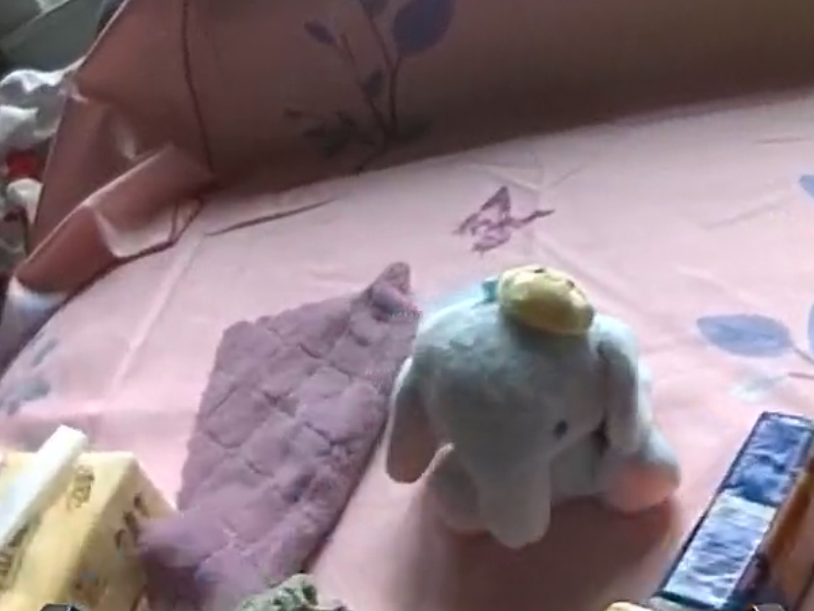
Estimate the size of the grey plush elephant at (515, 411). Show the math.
Actual size ≈ 9.4 cm
Endpoints: (386, 457), (641, 367)
Apparent size = √((641 - 386)² + (457 - 367)²) = 270 px
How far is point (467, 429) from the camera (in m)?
0.26
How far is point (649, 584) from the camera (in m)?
0.27
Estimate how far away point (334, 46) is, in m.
0.59
